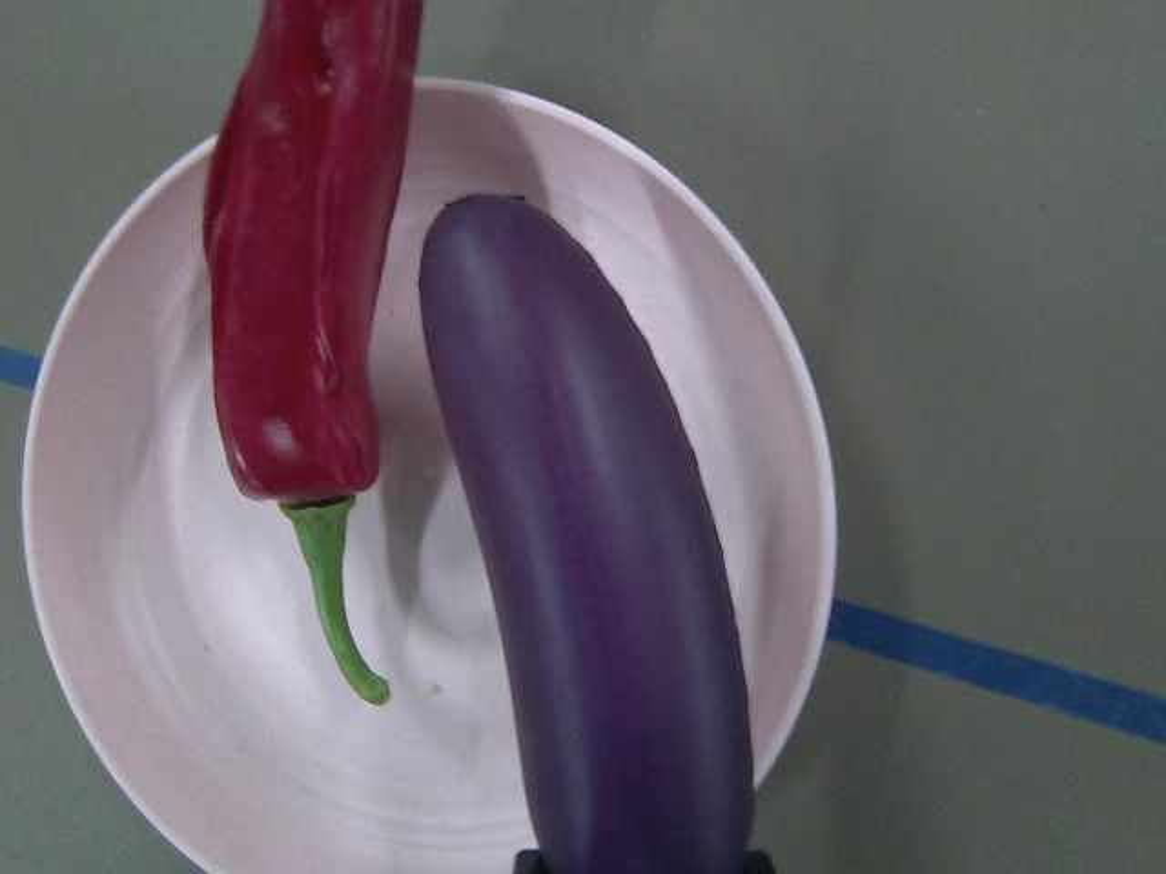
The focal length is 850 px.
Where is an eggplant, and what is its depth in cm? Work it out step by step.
Pixel: (591, 601)
Opposite edges: (483, 557), (711, 519)
Size in the image = sqrt((711 - 483)**2 + (557 - 519)**2) = 231 px
Actual size ~ 4.4 cm
Depth = focal length * actual size / size in the image = 850 * 4.4 / 231 = 16.2 cm
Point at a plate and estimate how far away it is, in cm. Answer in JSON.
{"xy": [164, 729], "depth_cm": 22.5}
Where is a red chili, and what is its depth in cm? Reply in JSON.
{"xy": [310, 237], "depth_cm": 17.9}
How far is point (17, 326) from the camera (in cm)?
25.6
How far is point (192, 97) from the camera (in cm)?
24.2
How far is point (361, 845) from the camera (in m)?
0.216
